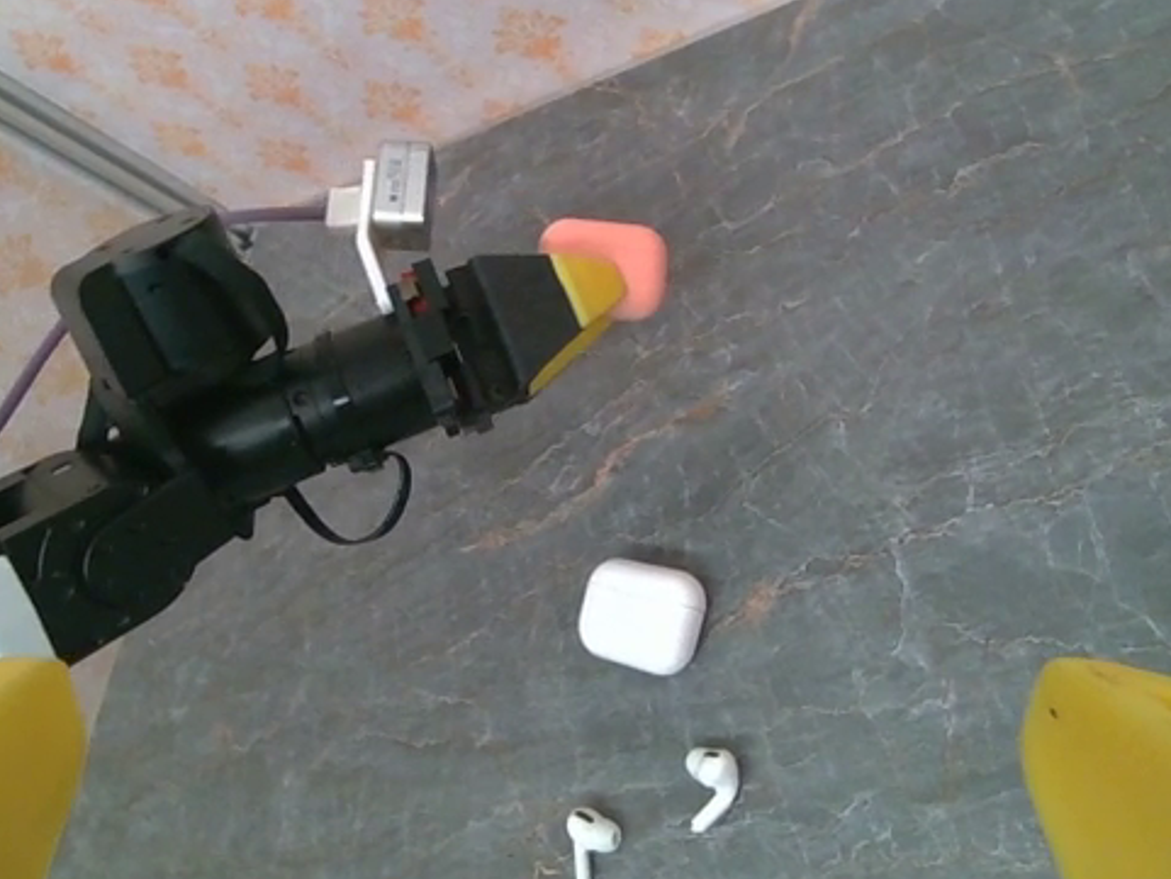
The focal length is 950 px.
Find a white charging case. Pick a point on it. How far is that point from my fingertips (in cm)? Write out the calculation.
Where the fingertips would meet: pixel (551, 700), depth ≈ 9.3 cm
White charging case: pixel (643, 612), depth ≈ 41.1 cm
Forward = object depth - fingertip depth = 41.1 - 9.3 = 31.8 cm
Right of the fingertips ≈ 4.1 cm
Down from the fingertips ≈ 8.1 cm
Total distance = sqrt(forward^2 + right^2 + down^2) = sqrt(31.8^2 + 4.1^2 + 8.1^2) = 33.1 cm
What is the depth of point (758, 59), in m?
0.542
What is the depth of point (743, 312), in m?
0.471
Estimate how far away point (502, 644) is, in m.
0.478
